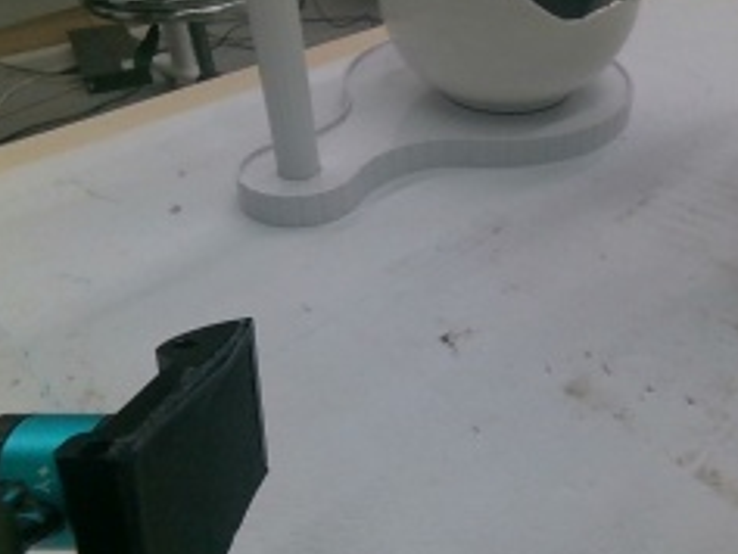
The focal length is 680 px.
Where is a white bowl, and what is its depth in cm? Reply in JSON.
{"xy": [509, 57], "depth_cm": 32.2}
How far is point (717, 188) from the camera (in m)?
0.340
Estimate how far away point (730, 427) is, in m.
0.225
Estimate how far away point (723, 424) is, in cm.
22.6
